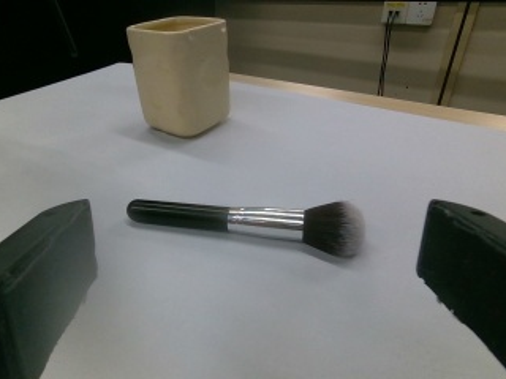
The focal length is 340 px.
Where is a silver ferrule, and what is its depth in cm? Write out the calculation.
Position in the image: (275, 223)
Edges: (228, 218), (302, 225)
Size in pixels = sqrt((302 - 228)**2 + (225 - 218)**2) = 74 px
Real size ~ 4.9 cm
Distance from the camera = focal length * real size / size in pixels = 340 * 4.9 / 74 = 22.5 cm
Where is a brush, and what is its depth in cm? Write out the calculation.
Position in the image: (328, 225)
Edges: (174, 227), (360, 230)
Size in pixels = sqrt((360 - 174)**2 + (230 - 227)**2) = 186 px
Real size ~ 12.5 cm
Distance from the camera = focal length * real size / size in pixels = 340 * 12.5 / 186 = 22.8 cm
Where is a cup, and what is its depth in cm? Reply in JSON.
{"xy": [177, 43], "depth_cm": 31.1}
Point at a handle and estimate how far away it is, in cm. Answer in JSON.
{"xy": [195, 217], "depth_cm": 24.1}
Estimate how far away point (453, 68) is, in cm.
123.5
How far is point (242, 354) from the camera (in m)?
0.167
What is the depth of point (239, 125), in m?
0.392
